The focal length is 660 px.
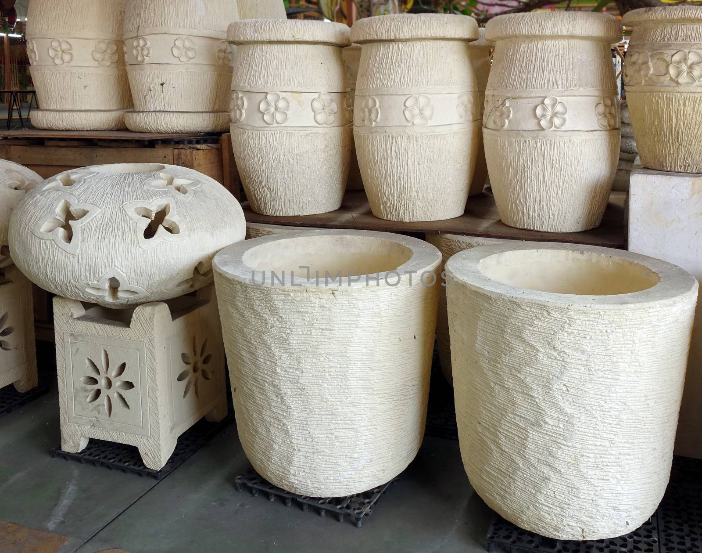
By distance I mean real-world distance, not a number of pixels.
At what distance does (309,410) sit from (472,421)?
388 mm

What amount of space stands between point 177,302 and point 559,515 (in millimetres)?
1287

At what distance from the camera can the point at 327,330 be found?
4.93ft

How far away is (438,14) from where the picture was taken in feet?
6.81

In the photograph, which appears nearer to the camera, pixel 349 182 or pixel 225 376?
pixel 225 376

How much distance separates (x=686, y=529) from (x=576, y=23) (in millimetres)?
1353

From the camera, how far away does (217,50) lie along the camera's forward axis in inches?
99.7

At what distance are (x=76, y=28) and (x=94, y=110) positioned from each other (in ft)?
1.07

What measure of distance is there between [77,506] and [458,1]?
4670 mm

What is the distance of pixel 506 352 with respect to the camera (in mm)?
1397

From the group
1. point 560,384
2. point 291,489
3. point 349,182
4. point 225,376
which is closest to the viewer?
point 560,384

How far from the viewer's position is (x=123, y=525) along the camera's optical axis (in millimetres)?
1642

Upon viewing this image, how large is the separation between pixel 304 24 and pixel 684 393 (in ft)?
5.27

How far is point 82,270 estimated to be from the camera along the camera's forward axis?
1.69m

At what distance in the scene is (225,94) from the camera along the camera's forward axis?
8.63ft

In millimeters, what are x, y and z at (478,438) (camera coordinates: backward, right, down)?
(-1546, 300, 380)

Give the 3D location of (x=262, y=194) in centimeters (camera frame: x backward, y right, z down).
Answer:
(-237, -32, -29)

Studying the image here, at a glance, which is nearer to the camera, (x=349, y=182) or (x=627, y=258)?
(x=627, y=258)

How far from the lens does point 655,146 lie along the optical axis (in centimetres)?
184

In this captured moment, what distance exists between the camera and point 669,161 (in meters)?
1.83

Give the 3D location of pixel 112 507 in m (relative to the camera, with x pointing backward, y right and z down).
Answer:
(-1.71, -0.62, 0.60)

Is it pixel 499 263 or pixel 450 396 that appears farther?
pixel 450 396

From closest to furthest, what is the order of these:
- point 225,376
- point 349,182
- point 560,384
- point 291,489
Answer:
point 560,384
point 291,489
point 225,376
point 349,182
